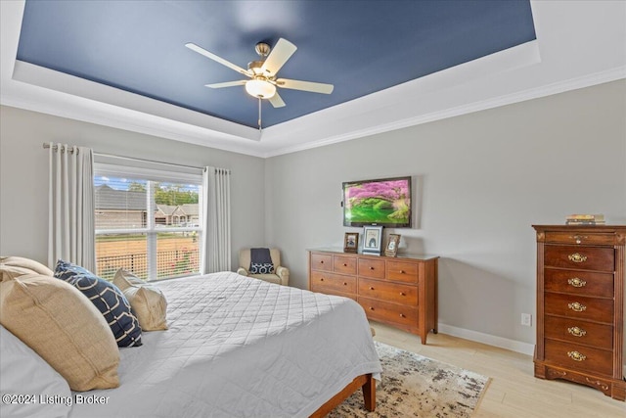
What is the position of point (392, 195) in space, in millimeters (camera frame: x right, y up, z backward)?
(992, 170, -3887)

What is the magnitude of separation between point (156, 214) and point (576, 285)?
178 inches

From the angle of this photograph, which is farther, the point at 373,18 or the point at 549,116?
the point at 549,116

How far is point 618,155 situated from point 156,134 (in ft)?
15.9

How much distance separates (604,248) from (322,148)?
3.39 metres

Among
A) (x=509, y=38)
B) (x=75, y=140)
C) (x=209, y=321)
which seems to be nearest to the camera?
(x=209, y=321)

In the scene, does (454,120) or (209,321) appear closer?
(209,321)

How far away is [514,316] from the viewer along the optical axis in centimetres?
305

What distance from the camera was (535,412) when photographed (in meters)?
2.11

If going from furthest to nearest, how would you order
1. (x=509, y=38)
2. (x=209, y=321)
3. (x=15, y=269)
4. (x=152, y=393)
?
(x=509, y=38)
(x=209, y=321)
(x=15, y=269)
(x=152, y=393)

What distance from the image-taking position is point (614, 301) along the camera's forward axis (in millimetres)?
2232

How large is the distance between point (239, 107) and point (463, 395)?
11.8 feet

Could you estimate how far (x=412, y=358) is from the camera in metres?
2.87

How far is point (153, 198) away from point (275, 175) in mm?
1999

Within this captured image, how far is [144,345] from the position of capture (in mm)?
1546

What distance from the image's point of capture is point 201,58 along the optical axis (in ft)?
8.64

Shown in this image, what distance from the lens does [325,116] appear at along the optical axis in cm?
394

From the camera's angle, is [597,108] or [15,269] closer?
[15,269]

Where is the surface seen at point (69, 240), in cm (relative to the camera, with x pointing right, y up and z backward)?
(-256, -33, -329)

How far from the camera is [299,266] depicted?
5074 mm

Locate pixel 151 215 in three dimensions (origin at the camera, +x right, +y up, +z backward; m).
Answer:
(-2.15, -0.09, -4.15)

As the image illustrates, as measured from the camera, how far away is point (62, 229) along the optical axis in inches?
128

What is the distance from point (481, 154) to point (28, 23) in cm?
398
